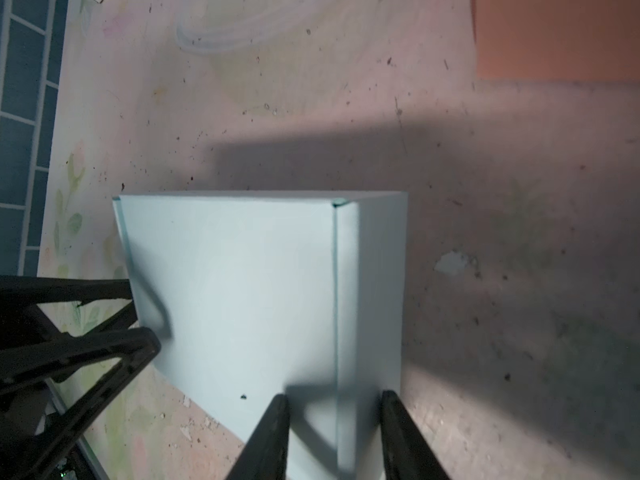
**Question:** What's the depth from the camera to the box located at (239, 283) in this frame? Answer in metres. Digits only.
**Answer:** 0.104

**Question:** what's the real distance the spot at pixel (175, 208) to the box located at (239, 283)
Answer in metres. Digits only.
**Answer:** 0.050

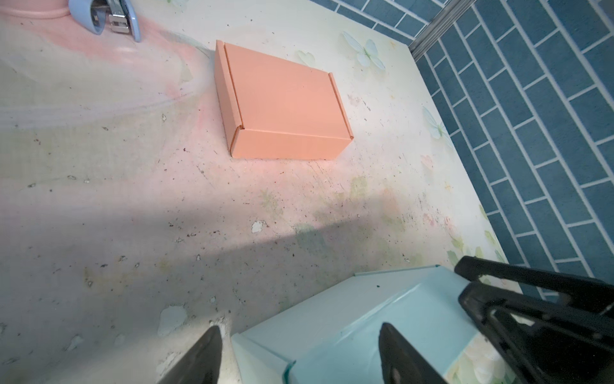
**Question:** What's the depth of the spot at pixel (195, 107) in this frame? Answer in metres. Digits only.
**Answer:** 0.236

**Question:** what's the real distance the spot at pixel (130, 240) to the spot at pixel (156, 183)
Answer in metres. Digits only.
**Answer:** 0.050

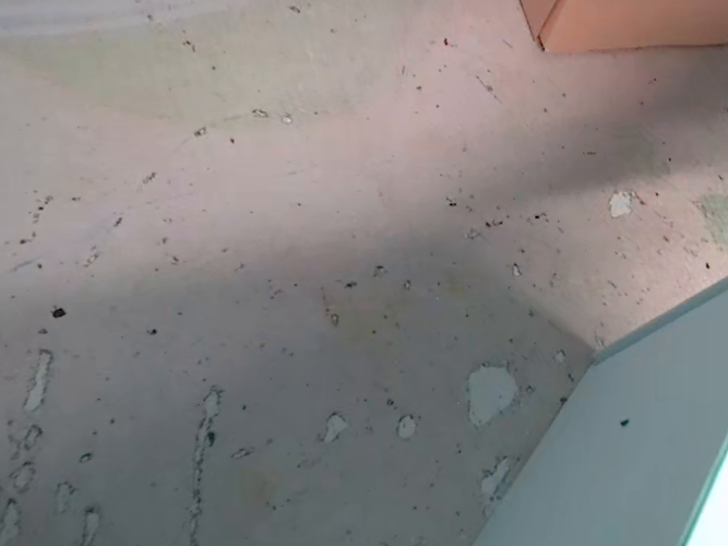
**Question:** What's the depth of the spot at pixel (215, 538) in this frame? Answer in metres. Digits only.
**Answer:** 0.245

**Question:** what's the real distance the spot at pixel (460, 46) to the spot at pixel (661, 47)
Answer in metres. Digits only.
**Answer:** 0.111

